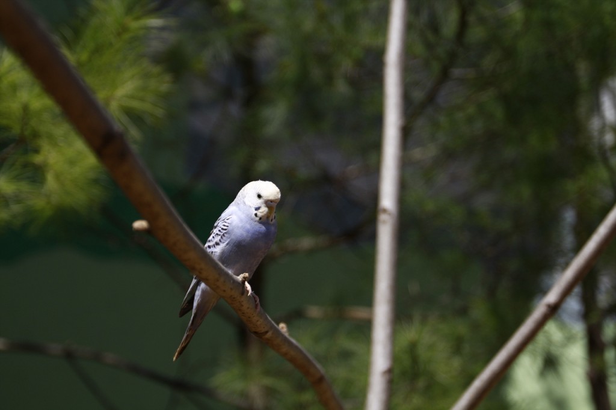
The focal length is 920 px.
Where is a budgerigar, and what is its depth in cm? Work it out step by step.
Location: (234, 247)
Opposite edges: (173, 359), (272, 183)
Size in the image = sqrt((272 - 173)^2 + (359 - 183)^2) = 202 px
Physical size ≈ 17.0 cm
Depth = focal length * physical size / size in the image = 920 * 17.0 / 202 = 77.4 cm
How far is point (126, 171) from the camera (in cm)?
62.4
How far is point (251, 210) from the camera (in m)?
0.753
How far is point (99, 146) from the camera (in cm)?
60.8
